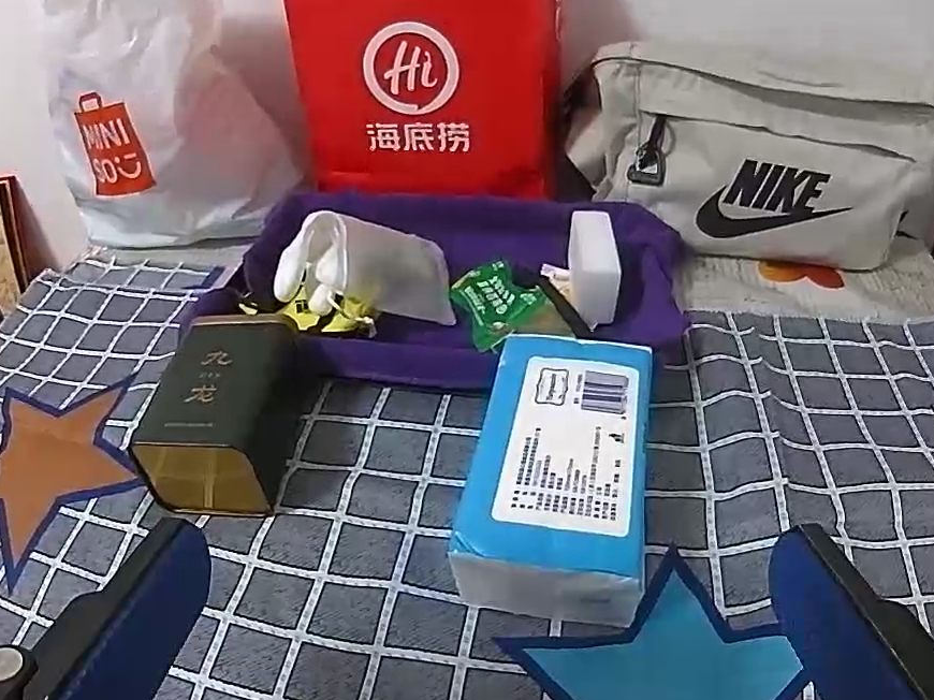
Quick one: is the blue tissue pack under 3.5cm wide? No
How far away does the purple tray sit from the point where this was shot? About 59.7cm
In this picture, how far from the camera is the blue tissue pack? About 29.2cm
